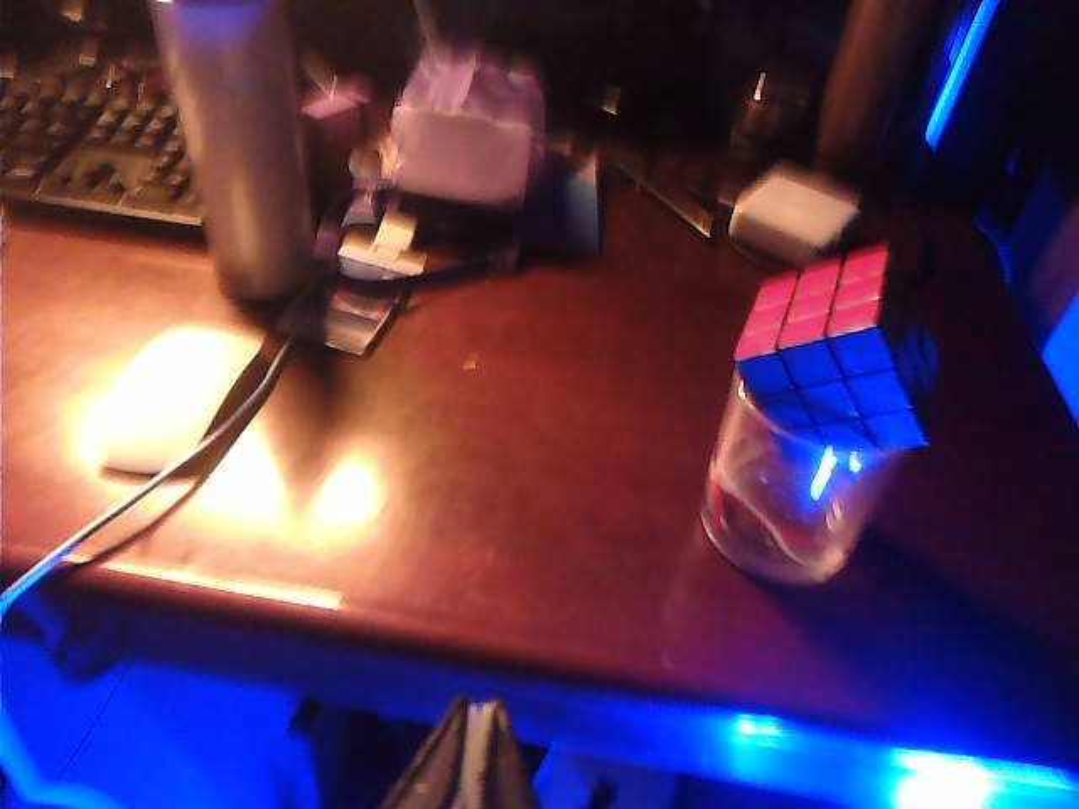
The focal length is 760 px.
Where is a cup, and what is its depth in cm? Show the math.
Pixel: (788, 498)
Edge pixels: (712, 459), (860, 529)
Size in the image = sqrt((860 - 712)^2 + (529 - 459)^2) = 164 px
Real size ≈ 7.2 cm
Depth = focal length * real size / size in the image = 760 * 7.2 / 164 = 33.4 cm
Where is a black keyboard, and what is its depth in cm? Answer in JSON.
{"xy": [91, 142], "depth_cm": 57.2}
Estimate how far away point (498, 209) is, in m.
0.57
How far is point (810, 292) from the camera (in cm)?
31.8
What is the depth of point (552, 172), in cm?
63.8
